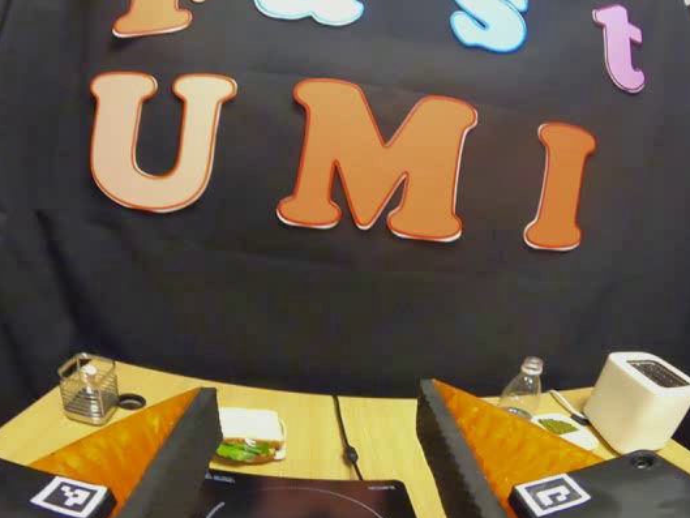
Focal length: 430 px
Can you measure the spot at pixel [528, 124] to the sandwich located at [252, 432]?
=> About 810 millimeters.
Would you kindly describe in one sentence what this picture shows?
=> A gripper with two orange and black fingers is held over a wooden table with food and kitchen items on it, in front of a black cloth decorated with large colourful letters.
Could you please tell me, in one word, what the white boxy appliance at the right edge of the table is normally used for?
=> Toasting
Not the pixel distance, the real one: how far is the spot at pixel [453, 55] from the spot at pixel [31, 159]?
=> About 928 millimeters.
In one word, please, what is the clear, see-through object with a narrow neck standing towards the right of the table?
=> Bottle
